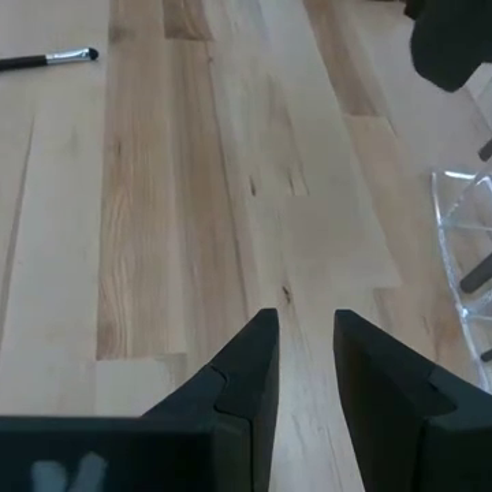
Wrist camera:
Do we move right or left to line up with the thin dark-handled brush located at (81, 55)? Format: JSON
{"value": "left"}
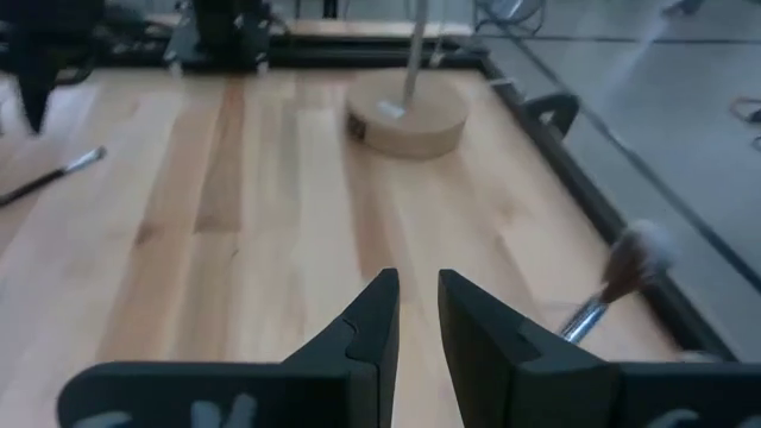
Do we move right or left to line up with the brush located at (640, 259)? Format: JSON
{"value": "right"}
